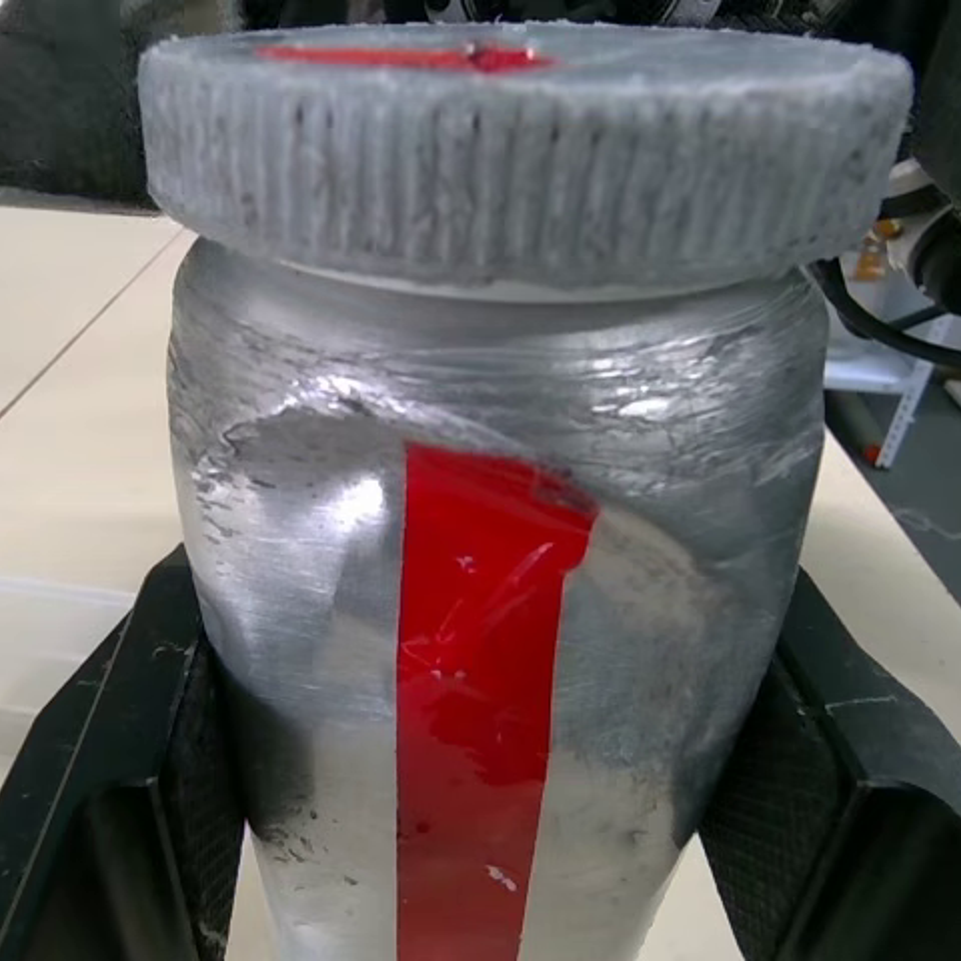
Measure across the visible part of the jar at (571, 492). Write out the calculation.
Actual size ≈ 4.9 cm
Endpoints: (179, 492), (809, 492)
Size in the image = 809 − 179 = 630 px
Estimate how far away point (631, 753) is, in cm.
6.0
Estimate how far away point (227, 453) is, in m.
0.058
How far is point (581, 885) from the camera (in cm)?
6.8
